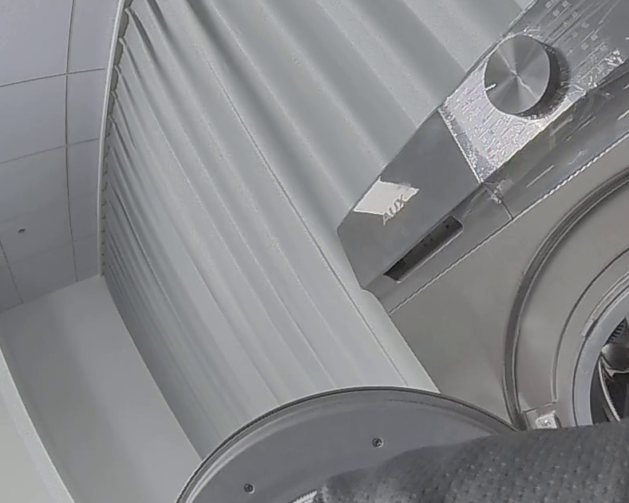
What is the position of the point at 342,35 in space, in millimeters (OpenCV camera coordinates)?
(57, -602, 1107)

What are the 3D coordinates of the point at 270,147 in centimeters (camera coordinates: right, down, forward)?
(-15.1, -34.9, 141.3)

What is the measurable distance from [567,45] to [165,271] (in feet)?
8.72

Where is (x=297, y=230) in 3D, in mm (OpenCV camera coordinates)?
(-58, -72, 1418)

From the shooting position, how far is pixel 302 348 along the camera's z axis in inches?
63.43

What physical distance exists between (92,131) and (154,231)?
0.93m

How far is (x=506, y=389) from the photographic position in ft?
1.24

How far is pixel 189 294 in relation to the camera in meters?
2.41

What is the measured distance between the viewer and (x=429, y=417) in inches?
13.91

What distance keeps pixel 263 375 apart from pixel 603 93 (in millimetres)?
1934

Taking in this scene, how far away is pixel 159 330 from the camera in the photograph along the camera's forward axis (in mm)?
3211

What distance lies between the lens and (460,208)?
0.35 metres

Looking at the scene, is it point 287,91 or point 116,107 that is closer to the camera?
point 287,91

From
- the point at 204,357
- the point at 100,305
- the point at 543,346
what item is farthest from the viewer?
the point at 100,305

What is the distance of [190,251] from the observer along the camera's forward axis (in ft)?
7.26

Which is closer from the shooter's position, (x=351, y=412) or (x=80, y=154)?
(x=351, y=412)

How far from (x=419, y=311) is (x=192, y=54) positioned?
166.6cm

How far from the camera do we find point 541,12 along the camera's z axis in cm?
25.5

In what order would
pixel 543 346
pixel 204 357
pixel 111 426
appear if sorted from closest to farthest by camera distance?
pixel 543 346 → pixel 204 357 → pixel 111 426

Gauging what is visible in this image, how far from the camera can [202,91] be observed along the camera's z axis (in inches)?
66.74

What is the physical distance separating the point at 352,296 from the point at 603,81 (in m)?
1.09

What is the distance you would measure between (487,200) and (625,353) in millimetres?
447

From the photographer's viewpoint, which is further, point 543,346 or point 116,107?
point 116,107
